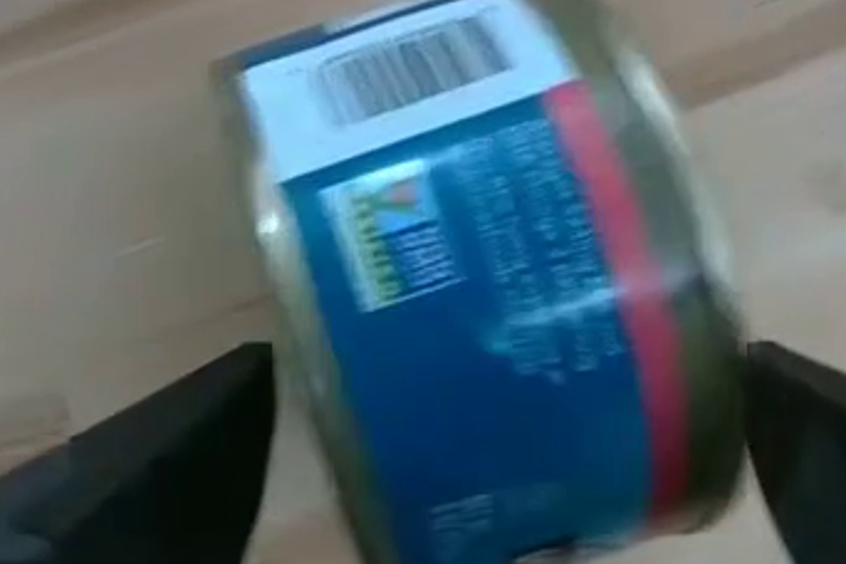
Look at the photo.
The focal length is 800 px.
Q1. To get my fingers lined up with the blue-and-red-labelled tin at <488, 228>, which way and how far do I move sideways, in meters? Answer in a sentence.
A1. Taken left-right from the claw, the blue-and-red-labelled tin at <488, 228> is located 0.005 m to the left.

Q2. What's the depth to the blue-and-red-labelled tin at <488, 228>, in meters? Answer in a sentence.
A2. Relative to the camera, the blue-and-red-labelled tin at <488, 228> sits at a depth of 0.081 m.

